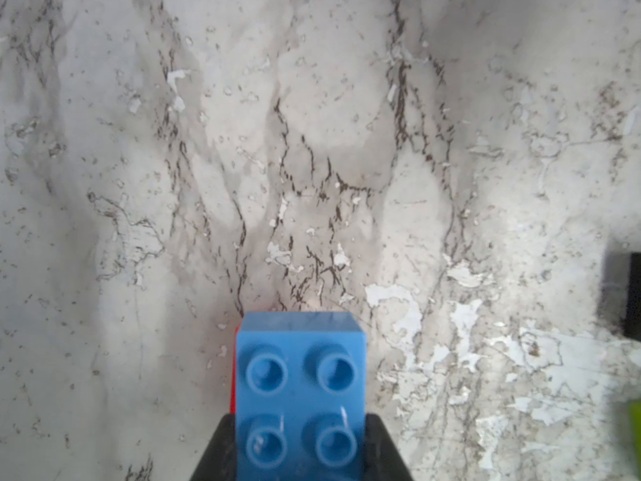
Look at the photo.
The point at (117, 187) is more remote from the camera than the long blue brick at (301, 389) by 0.051m.
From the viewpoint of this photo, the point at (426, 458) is 0.139m away.
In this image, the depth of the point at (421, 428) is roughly 0.138m.
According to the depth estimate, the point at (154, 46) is 0.130m from the camera.
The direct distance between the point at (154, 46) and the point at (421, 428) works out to 0.185m.
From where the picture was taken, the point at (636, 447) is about 0.139m away.
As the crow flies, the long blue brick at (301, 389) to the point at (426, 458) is 0.091m.
